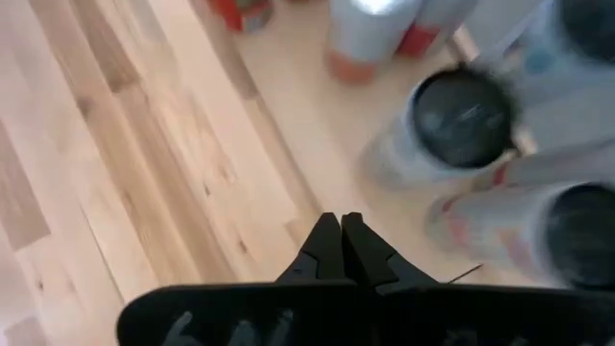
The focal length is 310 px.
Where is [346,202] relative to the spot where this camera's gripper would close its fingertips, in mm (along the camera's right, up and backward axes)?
(23, -8, -194)

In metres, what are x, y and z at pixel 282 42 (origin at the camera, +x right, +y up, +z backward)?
(-0.031, 0.137, -0.321)

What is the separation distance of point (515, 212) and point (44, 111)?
1.592 feet

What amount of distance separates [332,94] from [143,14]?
26.3 centimetres

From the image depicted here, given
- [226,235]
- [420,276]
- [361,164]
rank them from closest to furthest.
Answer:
[420,276]
[361,164]
[226,235]

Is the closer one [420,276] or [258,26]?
[420,276]

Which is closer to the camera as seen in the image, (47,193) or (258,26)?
(258,26)

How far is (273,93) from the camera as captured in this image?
1.040ft

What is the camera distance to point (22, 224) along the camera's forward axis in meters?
0.356

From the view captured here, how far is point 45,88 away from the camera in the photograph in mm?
372

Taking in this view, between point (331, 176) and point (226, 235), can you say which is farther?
point (226, 235)

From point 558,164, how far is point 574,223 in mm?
80

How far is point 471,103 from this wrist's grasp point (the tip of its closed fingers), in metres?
0.099

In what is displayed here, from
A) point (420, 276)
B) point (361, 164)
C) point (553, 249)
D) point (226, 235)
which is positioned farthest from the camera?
point (226, 235)

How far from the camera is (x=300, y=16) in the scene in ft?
1.057

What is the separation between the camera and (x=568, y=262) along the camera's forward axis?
145 mm

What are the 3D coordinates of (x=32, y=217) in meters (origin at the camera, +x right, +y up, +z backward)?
(-0.324, -0.050, -0.357)

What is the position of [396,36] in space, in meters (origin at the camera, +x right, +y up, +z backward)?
(0.062, 0.102, -0.227)

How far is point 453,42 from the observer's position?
1.078ft

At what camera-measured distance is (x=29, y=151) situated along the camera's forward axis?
1.196 ft

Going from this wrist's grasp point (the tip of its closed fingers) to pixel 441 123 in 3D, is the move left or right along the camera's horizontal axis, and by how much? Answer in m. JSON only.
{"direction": "right", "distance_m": 0.056}

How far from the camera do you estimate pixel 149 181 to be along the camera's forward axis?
0.358 m

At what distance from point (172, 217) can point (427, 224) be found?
0.275 metres

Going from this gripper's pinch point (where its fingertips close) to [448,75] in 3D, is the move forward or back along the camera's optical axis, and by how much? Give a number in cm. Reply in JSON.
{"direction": "forward", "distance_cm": 4.9}

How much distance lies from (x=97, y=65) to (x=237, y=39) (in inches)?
7.50

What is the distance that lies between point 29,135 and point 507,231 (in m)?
0.492

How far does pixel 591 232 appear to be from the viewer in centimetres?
14.5
